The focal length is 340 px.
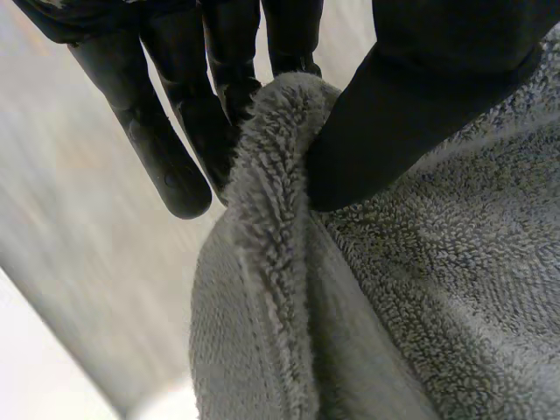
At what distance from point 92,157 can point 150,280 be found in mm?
211

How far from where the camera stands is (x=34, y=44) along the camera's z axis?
1.586ft

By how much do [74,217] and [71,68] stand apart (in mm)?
219

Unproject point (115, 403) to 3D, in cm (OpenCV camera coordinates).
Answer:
(-27.9, 32.3, 57.6)

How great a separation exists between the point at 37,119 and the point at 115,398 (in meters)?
0.46

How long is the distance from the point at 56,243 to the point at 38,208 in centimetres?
5.9

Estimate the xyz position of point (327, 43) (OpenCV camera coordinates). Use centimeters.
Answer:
(7.5, -27.4, 55.1)

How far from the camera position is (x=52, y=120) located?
0.50 m

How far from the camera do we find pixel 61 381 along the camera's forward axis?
0.49m

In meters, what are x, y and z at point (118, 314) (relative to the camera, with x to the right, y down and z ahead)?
(-0.265, 0.166, 0.557)

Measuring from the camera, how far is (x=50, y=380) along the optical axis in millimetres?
475

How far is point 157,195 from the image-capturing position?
0.54 metres

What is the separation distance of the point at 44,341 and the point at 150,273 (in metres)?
0.17

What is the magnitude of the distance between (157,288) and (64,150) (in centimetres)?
25.4

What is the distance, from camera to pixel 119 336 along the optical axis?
22.15 inches

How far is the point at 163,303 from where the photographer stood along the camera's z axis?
567 millimetres

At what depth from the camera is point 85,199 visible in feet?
1.72

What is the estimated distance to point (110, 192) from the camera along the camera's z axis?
0.53m
